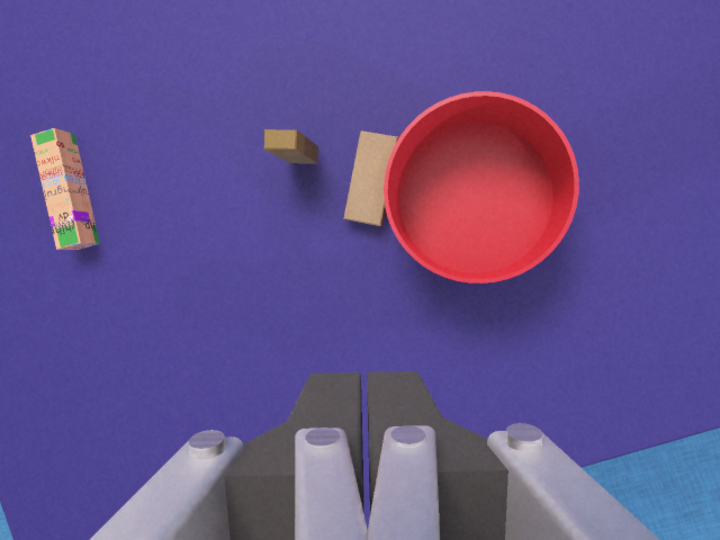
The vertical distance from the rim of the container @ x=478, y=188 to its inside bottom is 0.061 metres.
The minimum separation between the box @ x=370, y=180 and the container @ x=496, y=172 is 0.005 metres.
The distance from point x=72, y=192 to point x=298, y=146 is 0.190 metres.
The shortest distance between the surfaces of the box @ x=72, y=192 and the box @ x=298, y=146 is 0.165 metres.
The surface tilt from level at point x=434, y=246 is 0 deg.
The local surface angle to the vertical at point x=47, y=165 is 90 deg.
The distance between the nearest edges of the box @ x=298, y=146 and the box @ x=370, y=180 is 0.029 metres.
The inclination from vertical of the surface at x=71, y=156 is 0 deg.
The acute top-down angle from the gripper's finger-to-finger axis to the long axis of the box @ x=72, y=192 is 78 deg.
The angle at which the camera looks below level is 80 deg.
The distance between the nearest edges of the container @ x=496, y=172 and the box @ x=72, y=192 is 0.236 metres.
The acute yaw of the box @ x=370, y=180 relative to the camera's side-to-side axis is 79 deg.
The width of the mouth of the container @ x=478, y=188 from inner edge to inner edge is 0.105 metres.
